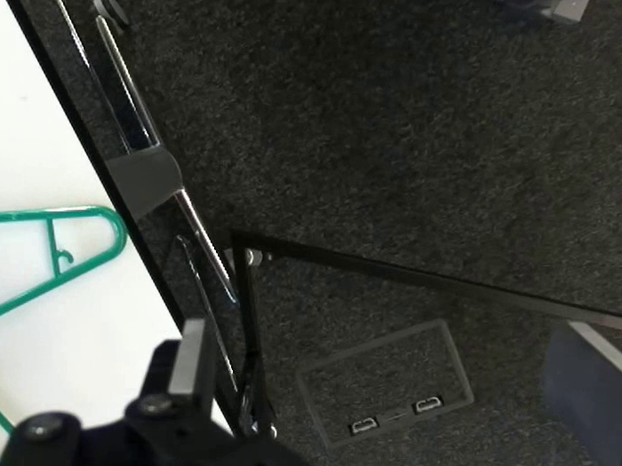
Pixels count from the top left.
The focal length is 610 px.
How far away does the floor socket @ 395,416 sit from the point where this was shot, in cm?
~134.7 centimetres
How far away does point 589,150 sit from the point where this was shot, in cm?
~123.1 centimetres
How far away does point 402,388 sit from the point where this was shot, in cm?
~133.2 centimetres
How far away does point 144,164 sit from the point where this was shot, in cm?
~93.0 centimetres
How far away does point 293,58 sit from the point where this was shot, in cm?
~118.7 centimetres
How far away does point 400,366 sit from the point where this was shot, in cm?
~132.1 centimetres
